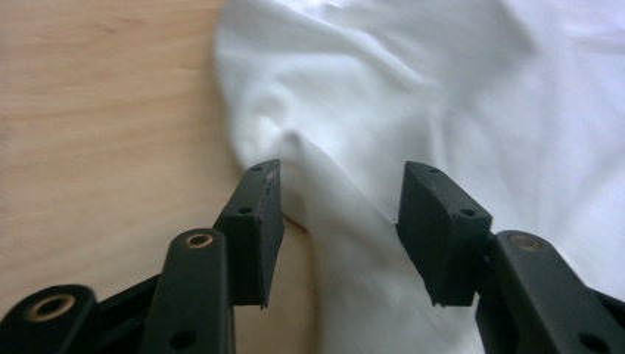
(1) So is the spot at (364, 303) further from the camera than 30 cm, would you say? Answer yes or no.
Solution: no
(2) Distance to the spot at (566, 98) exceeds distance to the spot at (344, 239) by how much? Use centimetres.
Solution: That's about 7 cm.
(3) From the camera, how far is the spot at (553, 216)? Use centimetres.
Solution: The depth is 17 cm.
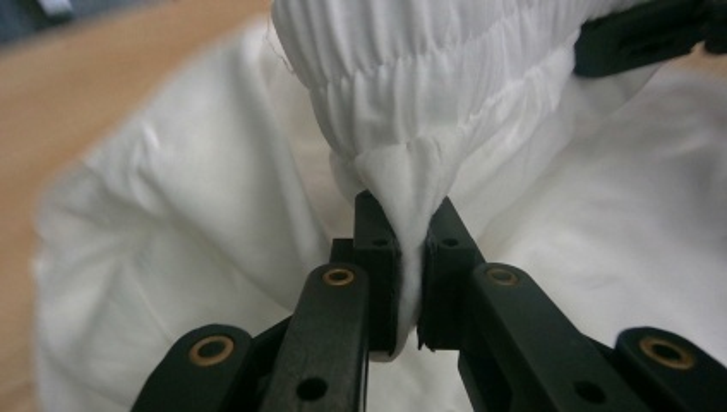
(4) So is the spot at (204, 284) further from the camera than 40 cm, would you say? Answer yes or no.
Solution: no
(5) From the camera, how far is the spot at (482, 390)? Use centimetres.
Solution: The depth is 7 cm.
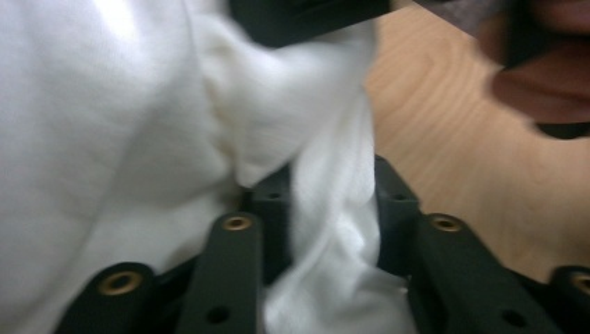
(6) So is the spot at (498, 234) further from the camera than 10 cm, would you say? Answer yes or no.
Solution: yes
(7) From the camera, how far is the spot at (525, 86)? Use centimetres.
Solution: The depth is 13 cm.
